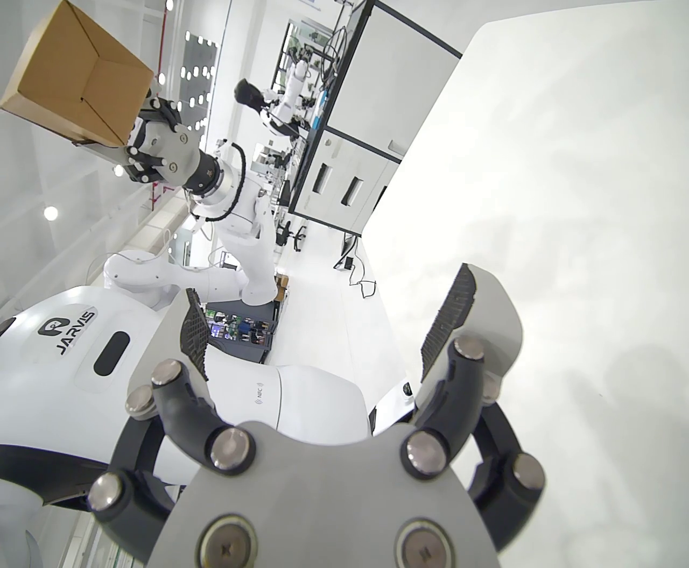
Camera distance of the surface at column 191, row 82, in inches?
Its depth is about 211.2 in.

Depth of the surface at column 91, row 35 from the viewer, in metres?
That's 0.180 m.

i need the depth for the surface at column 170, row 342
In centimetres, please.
It's 8.8 cm away.

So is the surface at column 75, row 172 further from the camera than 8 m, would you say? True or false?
false

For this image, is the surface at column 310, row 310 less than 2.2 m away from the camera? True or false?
false

